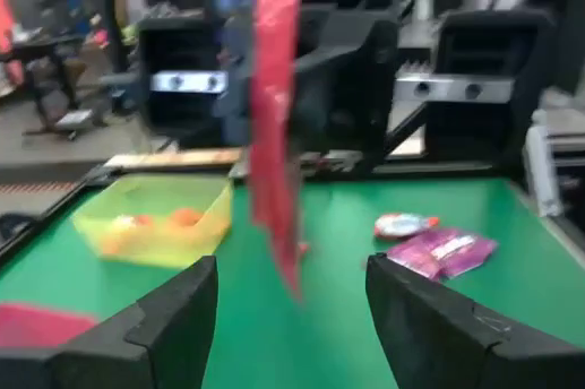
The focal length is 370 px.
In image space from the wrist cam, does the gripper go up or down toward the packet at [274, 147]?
Up

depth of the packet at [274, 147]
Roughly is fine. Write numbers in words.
Four inches

